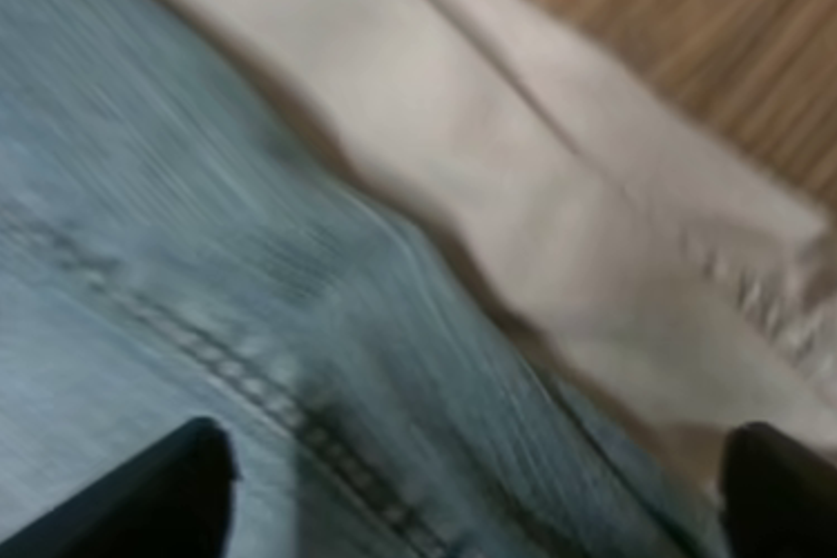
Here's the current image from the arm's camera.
side shift to align with the beige trousers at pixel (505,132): 0.2 inches right
tool tip to the beige trousers along axis: 2.1 inches
